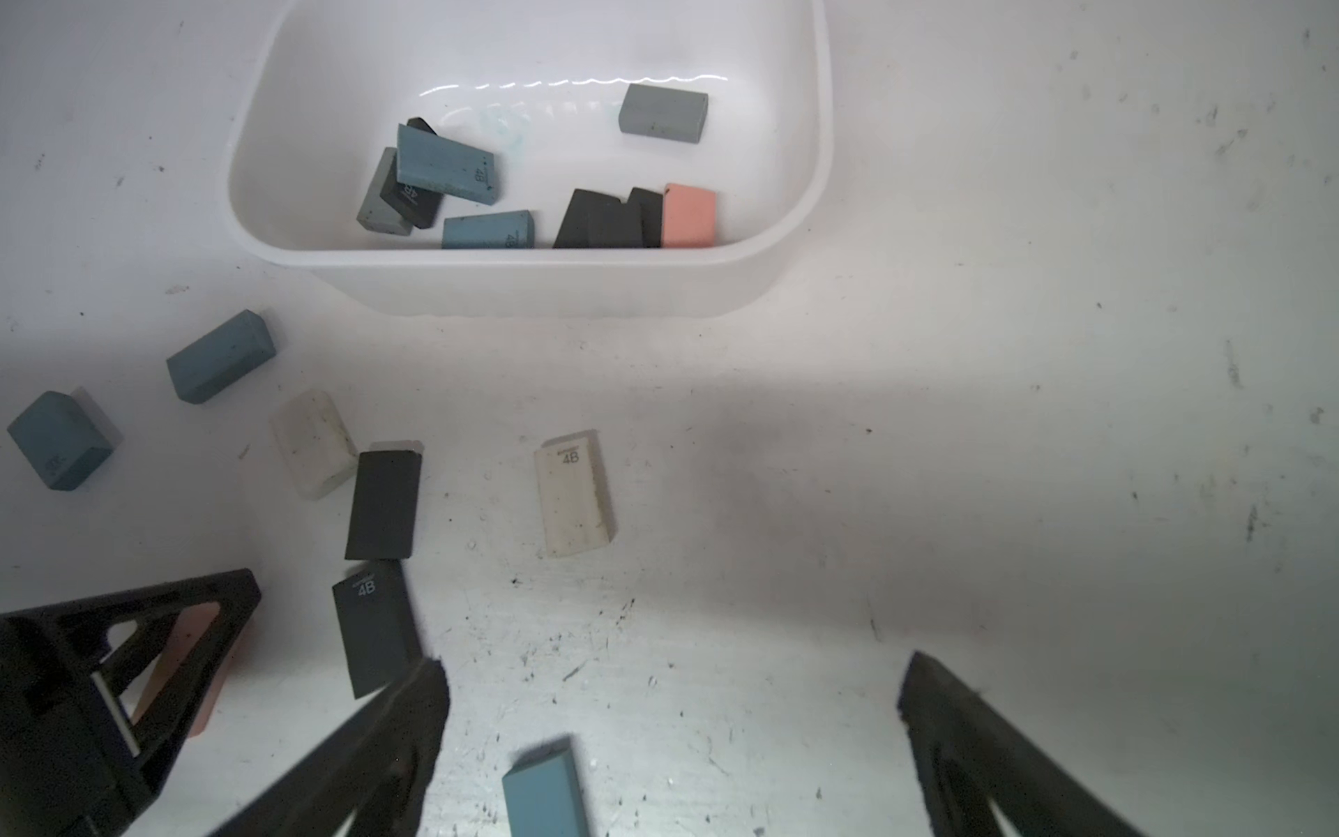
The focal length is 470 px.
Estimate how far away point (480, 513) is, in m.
0.212
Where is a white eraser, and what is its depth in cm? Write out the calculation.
Pixel: (318, 451)
Opposite edges: (292, 399), (335, 487)
Apparent size = √((335 - 292)² + (487 - 399)²) = 98 px
Physical size ≈ 4.7 cm
Distance = focal length × physical size / apparent size = 470 × 4.7 / 98 = 22.5 cm
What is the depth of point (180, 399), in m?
0.229
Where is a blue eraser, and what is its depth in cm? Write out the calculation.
Pixel: (234, 347)
Opposite edges: (206, 335), (235, 381)
Apparent size = √((235 - 206)² + (381 - 335)²) = 54 px
Physical size ≈ 2.6 cm
Distance = focal length × physical size / apparent size = 470 × 2.6 / 54 = 22.6 cm
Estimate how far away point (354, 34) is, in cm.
24.4
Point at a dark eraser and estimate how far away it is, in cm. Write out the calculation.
Pixel: (383, 513)
Opposite edges: (353, 502), (415, 509)
Apparent size = √((415 - 353)² + (509 - 502)²) = 62 px
Physical size ≈ 2.7 cm
Distance = focal length × physical size / apparent size = 470 × 2.7 / 62 = 20.5 cm
